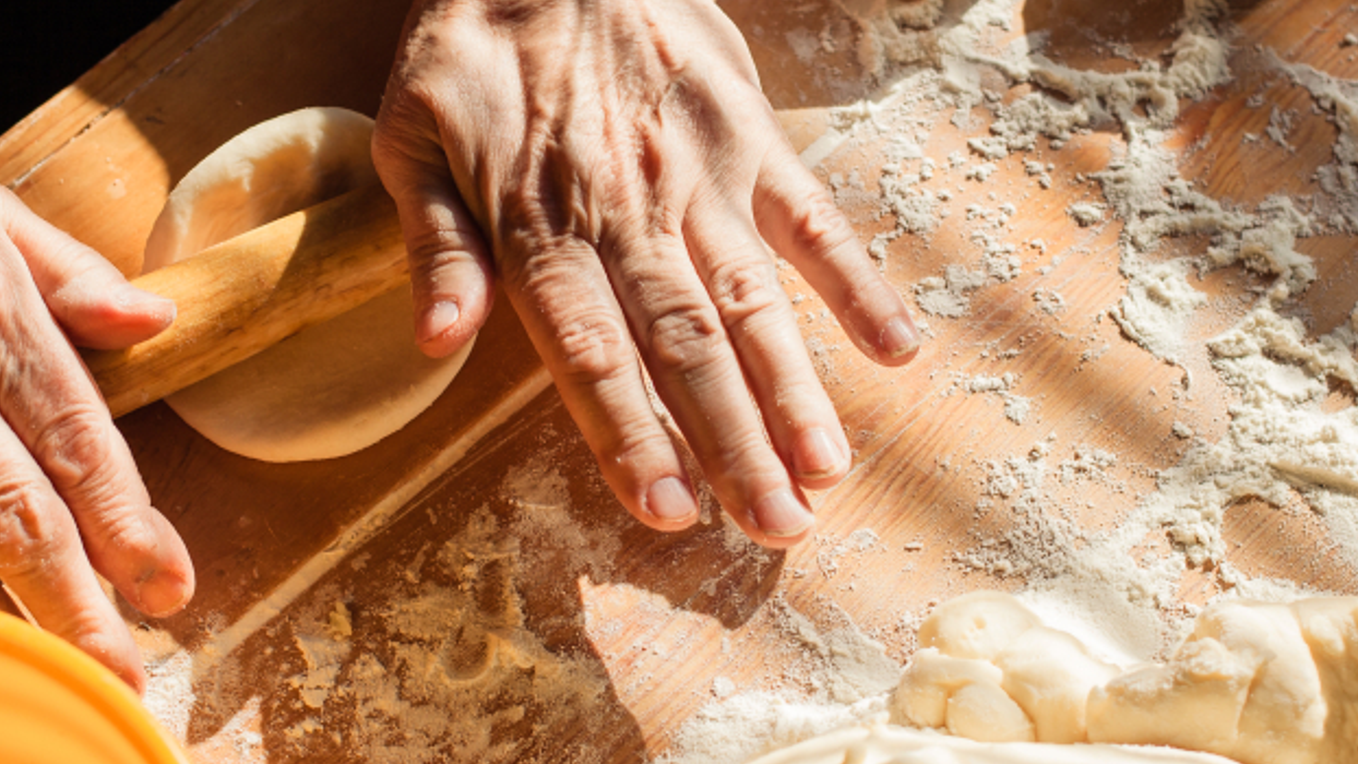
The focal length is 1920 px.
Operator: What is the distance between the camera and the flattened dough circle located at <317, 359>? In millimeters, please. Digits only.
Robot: 566
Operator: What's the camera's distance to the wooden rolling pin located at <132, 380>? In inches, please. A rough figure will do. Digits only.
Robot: 21
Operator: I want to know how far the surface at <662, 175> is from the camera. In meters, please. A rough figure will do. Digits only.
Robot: 0.56
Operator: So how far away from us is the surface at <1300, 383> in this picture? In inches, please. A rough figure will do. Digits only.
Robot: 23
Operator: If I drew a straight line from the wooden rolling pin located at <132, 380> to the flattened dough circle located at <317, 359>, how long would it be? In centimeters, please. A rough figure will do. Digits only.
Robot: 6
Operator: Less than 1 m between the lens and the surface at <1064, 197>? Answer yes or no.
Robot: yes
